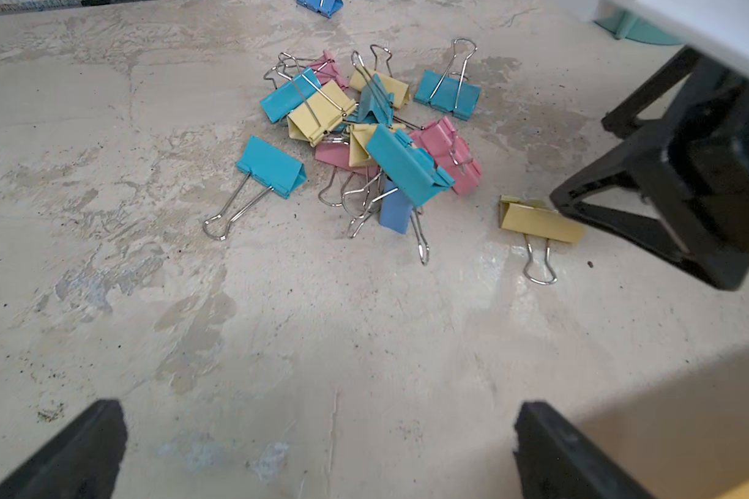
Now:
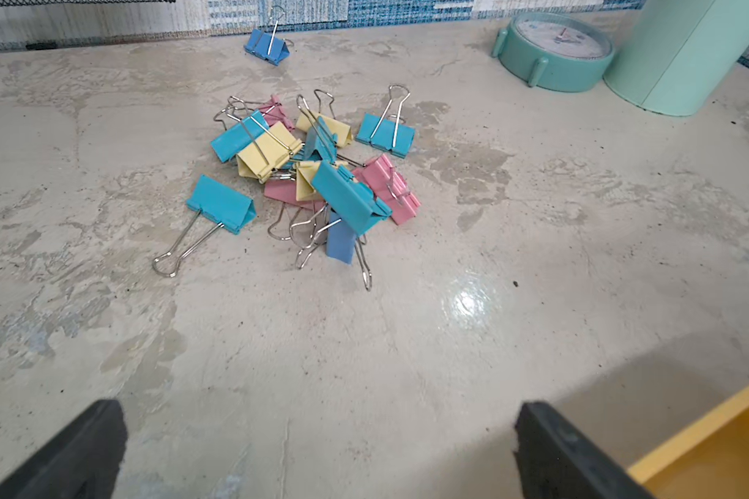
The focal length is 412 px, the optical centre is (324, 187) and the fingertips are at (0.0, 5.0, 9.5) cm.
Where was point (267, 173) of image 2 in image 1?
[319, 136]
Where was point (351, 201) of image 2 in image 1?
[409, 170]
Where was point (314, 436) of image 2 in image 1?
[363, 411]
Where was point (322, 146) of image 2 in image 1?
[377, 107]
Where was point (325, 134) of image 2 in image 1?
[381, 94]
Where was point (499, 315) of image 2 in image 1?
[569, 297]
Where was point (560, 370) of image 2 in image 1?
[638, 362]
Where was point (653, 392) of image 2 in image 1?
out of view
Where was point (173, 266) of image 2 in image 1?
[223, 229]
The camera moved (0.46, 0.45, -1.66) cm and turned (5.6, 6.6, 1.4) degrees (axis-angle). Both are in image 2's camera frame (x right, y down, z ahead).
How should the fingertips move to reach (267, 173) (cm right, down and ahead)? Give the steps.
Same point in image 1: (319, 136)
Lens distortion: small
With the camera's turn undone = (319, 136) rotated by (-5.6, -6.6, -1.4) degrees = (271, 177)
Parallax in x = 271 − 267 = 4 px, too small to triangulate
Depth by eye ≈ 32.3 cm
Right of the camera = (x − centre x) × depth ÷ focal length = (267 − 324) × 32.3 ÷ 412 = -4.5 cm
Down from the camera = (y − centre y) × depth ÷ focal length = (173 − 187) × 32.3 ÷ 412 = -1.1 cm
From the fingertips = (right, down, depth) − fingertips = (-4.5, -1.1, 32.3) − (0.0, 5.0, 9.5) = (-4.5, -6.1, 22.8) cm
Between the fingers? no
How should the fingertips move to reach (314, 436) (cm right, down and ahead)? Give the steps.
Same point in image 1: (363, 411)
Lens distortion: small
With the camera's turn undone = (363, 411) rotated by (-5.6, -6.6, -1.4) degrees = (323, 464)
Parallax in y = 464 − 436 = 28 px
Pixels from centre = 464 − 187 = 277 px
Depth = (focal length × move down − pixels from centre × move ahead) ÷ parallax = (412 × 0.45 − 277 × (-1.66)) ÷ 28 = (185.4 − (-459.82)) ÷ 28 = 645.22 ÷ 28 = 23.0 cm
Right of the camera ≈ -0.6 cm
Down from the camera ≈ 13.1 cm
From the fingertips = (right, down, depth) − fingertips = (-0.6, 13.1, 23.0) − (0.0, 5.0, 9.5) = (-0.6, 8.1, 13.5) cm
Between the fingers? no
